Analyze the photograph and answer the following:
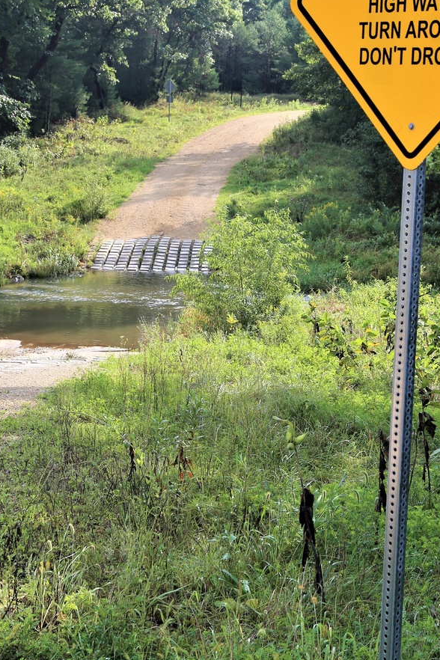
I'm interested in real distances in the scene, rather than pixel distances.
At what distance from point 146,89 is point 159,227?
23694mm

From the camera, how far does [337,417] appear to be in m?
6.05

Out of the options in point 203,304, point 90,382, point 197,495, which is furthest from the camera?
point 203,304

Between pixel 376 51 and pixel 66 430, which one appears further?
pixel 66 430

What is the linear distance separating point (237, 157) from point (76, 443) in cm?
2600

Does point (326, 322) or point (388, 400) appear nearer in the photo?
point (388, 400)

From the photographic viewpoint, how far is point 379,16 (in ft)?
8.71

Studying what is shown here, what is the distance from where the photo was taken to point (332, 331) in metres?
8.43

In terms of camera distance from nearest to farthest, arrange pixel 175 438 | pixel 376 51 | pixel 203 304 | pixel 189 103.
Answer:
1. pixel 376 51
2. pixel 175 438
3. pixel 203 304
4. pixel 189 103

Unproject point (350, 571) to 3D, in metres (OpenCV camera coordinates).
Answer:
(0.59, 1.09, 3.76)

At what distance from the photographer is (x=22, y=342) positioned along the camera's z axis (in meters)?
13.7

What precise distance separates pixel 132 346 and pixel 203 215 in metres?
11.4

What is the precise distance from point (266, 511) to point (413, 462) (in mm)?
1286

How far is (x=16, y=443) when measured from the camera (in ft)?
18.8

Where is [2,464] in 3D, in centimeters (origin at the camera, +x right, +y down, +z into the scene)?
(-136, 83, 522)

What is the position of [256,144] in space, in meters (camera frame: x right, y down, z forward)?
(1.47, -7.52, 32.60)

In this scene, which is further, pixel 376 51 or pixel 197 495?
pixel 197 495

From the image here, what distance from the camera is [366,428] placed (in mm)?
5825

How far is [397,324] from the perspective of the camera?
266 cm

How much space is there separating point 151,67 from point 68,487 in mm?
42759

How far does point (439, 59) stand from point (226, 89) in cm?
5487

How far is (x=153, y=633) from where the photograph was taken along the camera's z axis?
329 centimetres

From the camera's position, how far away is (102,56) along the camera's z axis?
37398 mm
